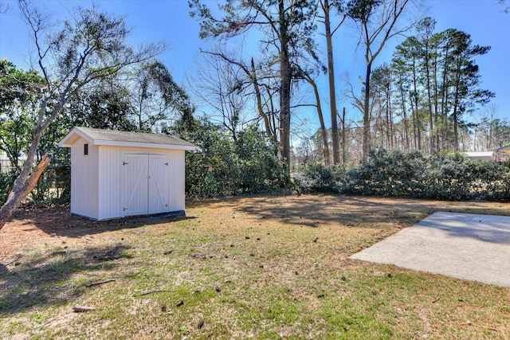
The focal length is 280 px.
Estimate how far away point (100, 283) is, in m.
2.90
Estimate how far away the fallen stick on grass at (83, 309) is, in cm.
235.4
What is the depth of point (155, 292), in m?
2.66
